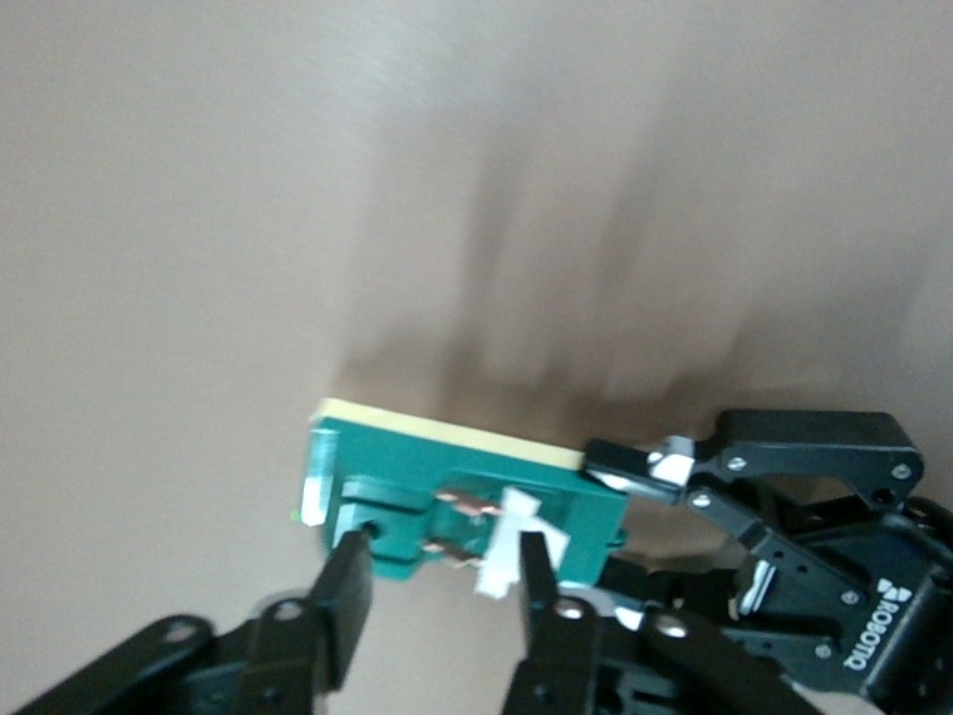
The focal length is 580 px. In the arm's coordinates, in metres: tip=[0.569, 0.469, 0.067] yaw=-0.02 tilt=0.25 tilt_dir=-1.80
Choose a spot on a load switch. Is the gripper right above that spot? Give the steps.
Load switch: pixel (447, 499)
Where the gripper would land: (453, 494)
Gap right in the picture ≈ -0.002 m
Gap up in the picture ≈ -0.002 m
Picture right, in the arm's axes = (cos(yaw), sin(yaw)) = (cos(-0.02), sin(-0.02)) = (1.000, -0.020)
Picture up, in the arm's axes = (-sin(yaw), cos(yaw)) = (0.020, 1.000)
Move = gap right · picture right + gap up · picture up = -0.002 · (1.000, -0.020) + (-0.002) · (0.020, 1.000) = (-0.002, -0.002) m
Target = tip + move = (0.569, 0.469) + (-0.002, -0.002) = (0.567, 0.467) m
Distance to move = √((-0.002)² + (-0.002)²) = 0.003 m
Lined up (within 0.02 m)? 0.003 < 0.02, so yes
